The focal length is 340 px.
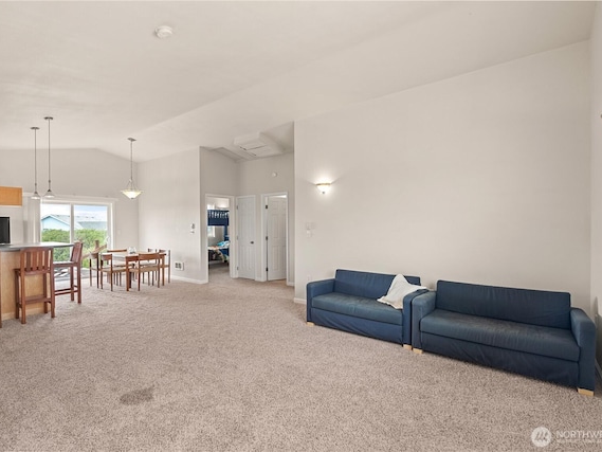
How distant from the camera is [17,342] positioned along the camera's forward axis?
3.77 meters

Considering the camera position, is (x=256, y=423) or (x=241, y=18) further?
(x=241, y=18)

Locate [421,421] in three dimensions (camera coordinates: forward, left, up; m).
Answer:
(2.32, -0.81, -1.33)

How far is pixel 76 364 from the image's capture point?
317 centimetres

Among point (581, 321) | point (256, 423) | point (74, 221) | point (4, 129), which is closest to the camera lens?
point (256, 423)

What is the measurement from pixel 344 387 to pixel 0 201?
284 inches

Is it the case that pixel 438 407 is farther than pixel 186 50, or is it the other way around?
pixel 186 50

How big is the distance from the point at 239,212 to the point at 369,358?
571cm

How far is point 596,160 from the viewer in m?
3.16

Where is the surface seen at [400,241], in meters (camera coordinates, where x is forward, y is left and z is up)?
(4.56, -1.32, -0.21)

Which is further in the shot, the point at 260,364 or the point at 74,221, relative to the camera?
the point at 74,221

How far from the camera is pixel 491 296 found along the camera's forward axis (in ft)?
11.8

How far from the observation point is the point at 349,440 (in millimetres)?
2101

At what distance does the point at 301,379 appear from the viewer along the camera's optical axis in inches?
114

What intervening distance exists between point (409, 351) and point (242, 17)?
11.7ft

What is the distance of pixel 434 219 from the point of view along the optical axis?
14.0ft

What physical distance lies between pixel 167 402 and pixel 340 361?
1591 mm

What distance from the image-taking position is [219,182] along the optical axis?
7.94 metres

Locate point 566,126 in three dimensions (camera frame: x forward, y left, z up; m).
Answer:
(3.49, -2.67, 1.00)

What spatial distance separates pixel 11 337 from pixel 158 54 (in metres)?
3.73

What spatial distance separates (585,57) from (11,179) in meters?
9.39

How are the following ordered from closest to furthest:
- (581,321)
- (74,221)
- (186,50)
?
(581,321) → (186,50) → (74,221)

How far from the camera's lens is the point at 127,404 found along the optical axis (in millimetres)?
2468
